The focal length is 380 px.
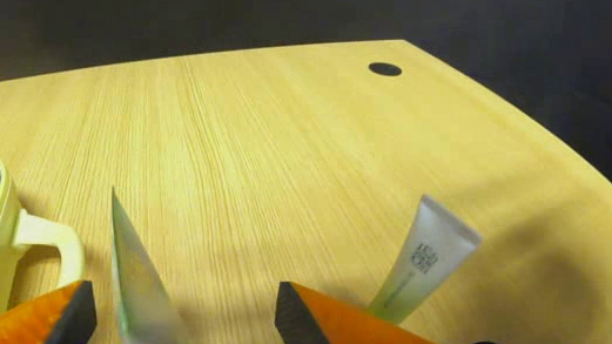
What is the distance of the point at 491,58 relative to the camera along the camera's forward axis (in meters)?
0.79

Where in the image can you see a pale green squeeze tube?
(146, 299)

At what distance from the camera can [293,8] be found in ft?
1.92

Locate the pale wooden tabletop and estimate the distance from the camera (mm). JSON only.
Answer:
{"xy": [257, 135], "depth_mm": 418}

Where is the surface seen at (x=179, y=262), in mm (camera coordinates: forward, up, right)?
(267, -80, -92)

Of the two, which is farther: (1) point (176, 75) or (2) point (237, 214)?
(1) point (176, 75)

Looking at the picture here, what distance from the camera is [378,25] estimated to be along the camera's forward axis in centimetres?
66.2

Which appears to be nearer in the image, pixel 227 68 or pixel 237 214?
pixel 237 214

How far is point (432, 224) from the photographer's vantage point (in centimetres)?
16.6

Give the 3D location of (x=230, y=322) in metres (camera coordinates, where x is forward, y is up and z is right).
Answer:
(0.231, -0.115, -0.043)

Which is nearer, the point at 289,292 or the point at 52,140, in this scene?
the point at 289,292

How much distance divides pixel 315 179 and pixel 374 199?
6.1 centimetres

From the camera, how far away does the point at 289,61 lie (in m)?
0.60

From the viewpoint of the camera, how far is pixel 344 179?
14.47 inches

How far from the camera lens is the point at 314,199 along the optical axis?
340 millimetres

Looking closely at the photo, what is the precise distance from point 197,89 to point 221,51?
0.15 m

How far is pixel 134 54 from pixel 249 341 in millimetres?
556

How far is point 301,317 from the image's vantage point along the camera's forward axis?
12.9 cm

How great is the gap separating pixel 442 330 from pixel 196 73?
513 mm
